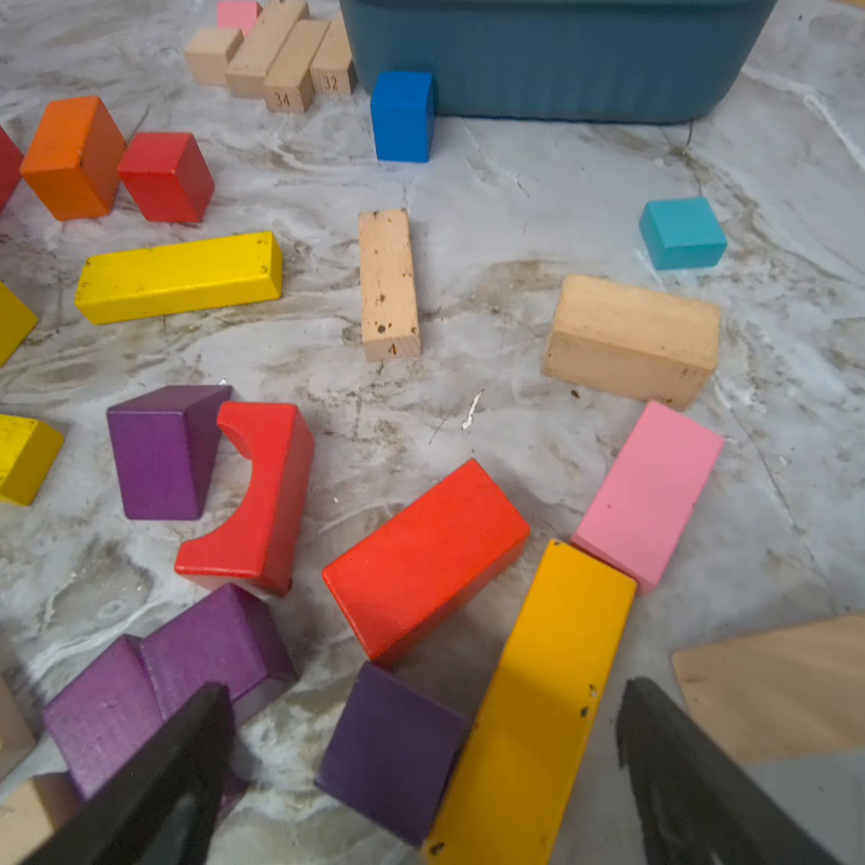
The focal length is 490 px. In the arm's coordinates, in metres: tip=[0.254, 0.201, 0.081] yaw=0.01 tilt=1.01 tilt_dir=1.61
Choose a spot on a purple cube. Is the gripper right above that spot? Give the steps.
Purple cube: pixel (391, 750)
Spot straight below the gripper: (439, 716)
Offset right in the picture ≈ -0.012 m
Offset up in the picture ≈ -0.007 m
Picture right, in the arm's axes = (cos(yaw), sin(yaw)) = (cos(0.01), sin(0.01)) = (1.000, 0.010)
Picture up, in the arm's axes = (-sin(yaw), cos(yaw)) = (-0.010, 1.000)
Move = offset right * picture right + offset up * picture up = -0.012 * (1.000, 0.010) + (-0.007) * (-0.010, 1.000) = (-0.012, -0.007) m
Goal = tip + move = (0.254, 0.201) + (-0.012, -0.007) = (0.242, 0.194) m
Distance to move = sqrt((-0.012)^2 + (-0.007)^2) = 0.014 m
Lined up (within 0.02 m)? 0.014 < 0.02, so yes
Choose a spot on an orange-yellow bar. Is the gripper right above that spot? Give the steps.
Orange-yellow bar: pixel (540, 690)
Spot straight below the gripper: (439, 716)
Offset right in the picture ≈ 0.029 m
Offset up in the picture ≈ 0.007 m
Picture right, in the arm's axes = (cos(yaw), sin(yaw)) = (cos(0.01), sin(0.01)) = (1.000, 0.010)
Picture up, in the arm's axes = (-sin(yaw), cos(yaw)) = (-0.010, 1.000)
Move = offset right * picture right + offset up * picture up = 0.029 * (1.000, 0.010) + 0.007 * (-0.010, 1.000) = (0.029, 0.007) m
Goal = tip + move = (0.254, 0.201) + (0.029, 0.007) = (0.283, 0.208) m
Distance to move = sqrt(0.029^2 + 0.007^2) = 0.030 m
Lined up (within 0.02 m)? 0.030 >= 0.02, so no
